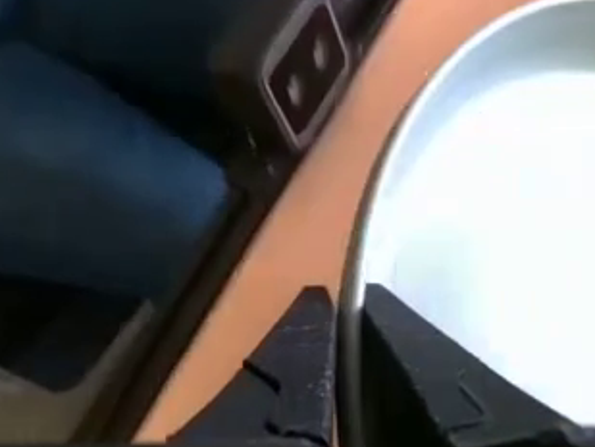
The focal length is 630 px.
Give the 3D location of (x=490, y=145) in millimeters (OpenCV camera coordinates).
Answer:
(46, -19, 150)

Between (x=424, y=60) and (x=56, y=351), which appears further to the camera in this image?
(x=56, y=351)

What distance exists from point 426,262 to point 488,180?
27 millimetres

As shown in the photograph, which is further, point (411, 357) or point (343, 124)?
point (343, 124)

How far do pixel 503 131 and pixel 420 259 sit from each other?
0.134 ft

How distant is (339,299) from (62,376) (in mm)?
656

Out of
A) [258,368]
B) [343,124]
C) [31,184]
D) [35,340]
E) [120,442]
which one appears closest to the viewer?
[258,368]

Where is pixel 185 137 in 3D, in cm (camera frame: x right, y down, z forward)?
(-10.6, -8.2, 59.3)

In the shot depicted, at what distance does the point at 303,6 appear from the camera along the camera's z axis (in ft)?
0.698

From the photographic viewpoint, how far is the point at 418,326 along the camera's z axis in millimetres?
87

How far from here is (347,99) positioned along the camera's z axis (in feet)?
0.845

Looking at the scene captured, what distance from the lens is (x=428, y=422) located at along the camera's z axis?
6.4 centimetres

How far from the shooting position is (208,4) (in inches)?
21.29

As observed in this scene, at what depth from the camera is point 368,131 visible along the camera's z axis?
0.248m

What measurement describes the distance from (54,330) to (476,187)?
601 mm

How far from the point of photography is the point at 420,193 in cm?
14.0

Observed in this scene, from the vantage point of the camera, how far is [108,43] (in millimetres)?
569

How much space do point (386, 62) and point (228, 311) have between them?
122mm

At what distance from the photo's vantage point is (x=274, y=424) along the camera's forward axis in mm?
61

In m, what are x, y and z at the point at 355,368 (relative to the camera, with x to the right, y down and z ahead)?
(0.008, 0.021, 0.091)

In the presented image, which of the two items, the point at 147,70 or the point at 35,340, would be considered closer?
the point at 147,70

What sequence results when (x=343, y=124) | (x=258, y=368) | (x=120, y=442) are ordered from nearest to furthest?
1. (x=258, y=368)
2. (x=120, y=442)
3. (x=343, y=124)
